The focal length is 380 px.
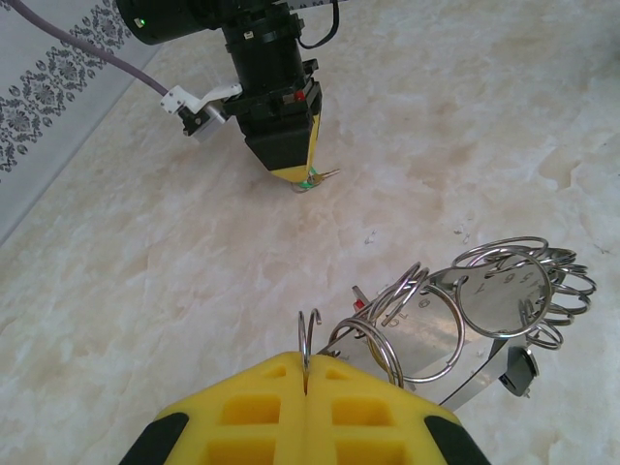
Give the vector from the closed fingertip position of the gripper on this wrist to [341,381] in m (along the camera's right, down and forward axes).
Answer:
(0.007, -0.005, -0.017)

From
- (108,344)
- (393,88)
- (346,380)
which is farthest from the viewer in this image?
(393,88)

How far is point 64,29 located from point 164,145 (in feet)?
0.943

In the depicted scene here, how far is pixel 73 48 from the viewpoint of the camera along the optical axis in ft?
2.027

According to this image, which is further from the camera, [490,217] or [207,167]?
[207,167]

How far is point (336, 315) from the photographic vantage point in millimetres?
301

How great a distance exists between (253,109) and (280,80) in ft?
0.104

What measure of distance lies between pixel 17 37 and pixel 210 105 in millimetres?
418

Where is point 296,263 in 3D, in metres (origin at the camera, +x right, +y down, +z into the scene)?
(-0.006, 0.025, 0.340)

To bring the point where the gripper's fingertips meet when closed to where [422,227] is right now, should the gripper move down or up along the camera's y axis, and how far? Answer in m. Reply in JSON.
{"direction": "up", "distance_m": 0.041}

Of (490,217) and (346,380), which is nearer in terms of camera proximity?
(346,380)

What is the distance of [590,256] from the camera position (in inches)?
10.46

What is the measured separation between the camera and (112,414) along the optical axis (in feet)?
1.022

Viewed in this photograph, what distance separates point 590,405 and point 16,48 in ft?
2.476

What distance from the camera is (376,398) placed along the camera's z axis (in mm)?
71

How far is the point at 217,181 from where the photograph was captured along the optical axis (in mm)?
440

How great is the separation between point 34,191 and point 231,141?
32.5 cm

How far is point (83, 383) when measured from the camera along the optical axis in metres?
0.338

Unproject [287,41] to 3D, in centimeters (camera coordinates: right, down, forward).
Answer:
(-1.2, -14.7, 28.5)

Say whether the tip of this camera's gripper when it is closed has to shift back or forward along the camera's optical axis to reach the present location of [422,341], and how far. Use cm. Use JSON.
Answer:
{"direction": "forward", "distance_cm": 2.0}

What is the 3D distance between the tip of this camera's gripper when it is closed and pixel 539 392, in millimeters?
207

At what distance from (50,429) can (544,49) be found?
23.51 inches

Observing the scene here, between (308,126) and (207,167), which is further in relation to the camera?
(207,167)

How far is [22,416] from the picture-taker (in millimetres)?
338

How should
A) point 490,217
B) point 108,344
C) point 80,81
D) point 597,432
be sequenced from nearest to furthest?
point 597,432 → point 490,217 → point 108,344 → point 80,81

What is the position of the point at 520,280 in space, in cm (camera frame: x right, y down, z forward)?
(6.7, 1.4, 11.6)

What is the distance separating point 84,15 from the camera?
62.3cm
